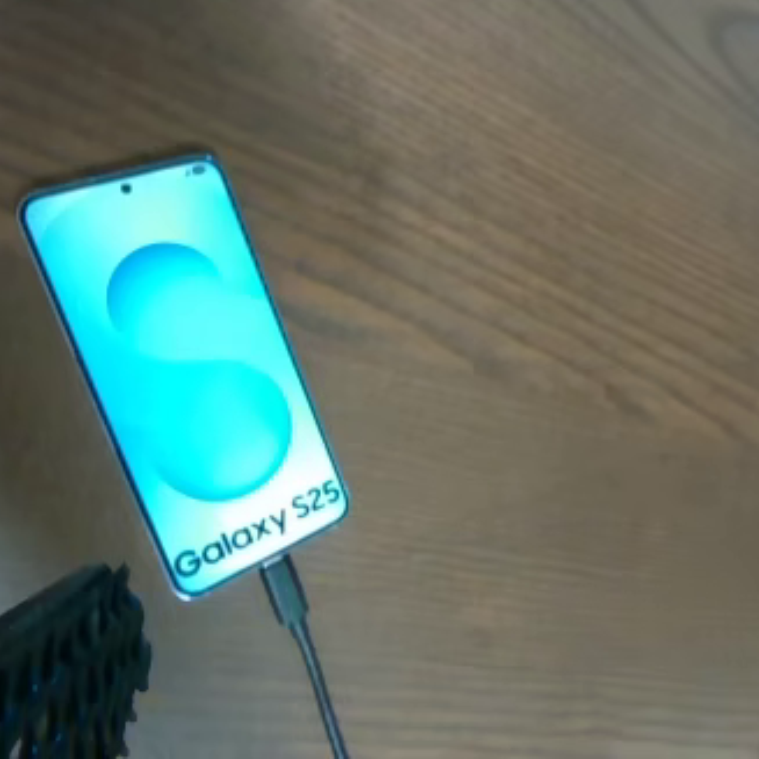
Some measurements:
Check whether the phone measures more than 0.03 meters from side to side.
Yes
What's the distance to the phone from the camera position?
0.258 meters
How long is the phone in actual size?
0.146 meters
